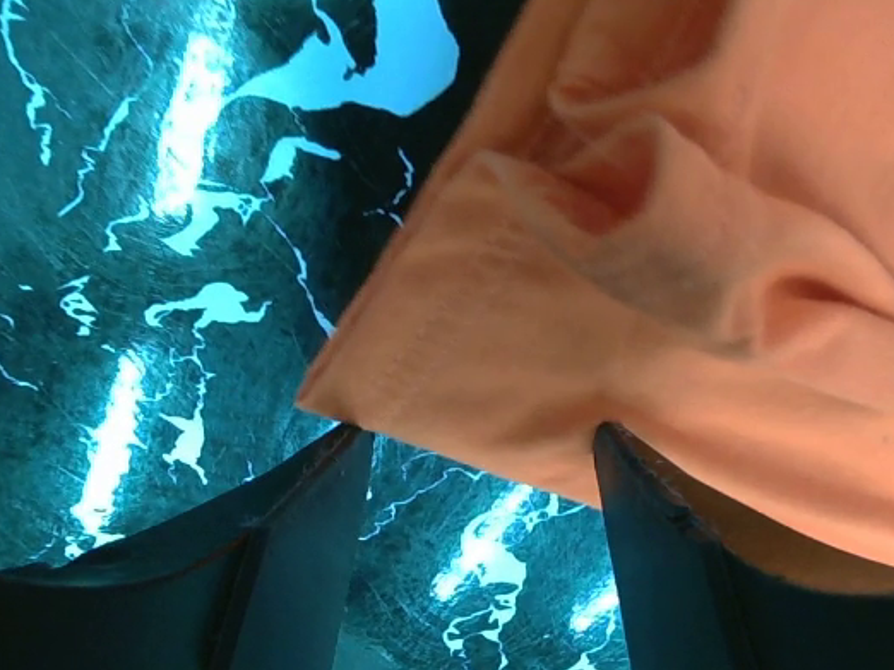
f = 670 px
<question>For this frame, decide whether the end effector is aligned with the orange cloth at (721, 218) to within 3.3 centimetres.</question>
<answer>no</answer>
<question>In this picture, how far from the camera is the orange cloth (cm)? Just the number.</question>
<answer>12.1</answer>
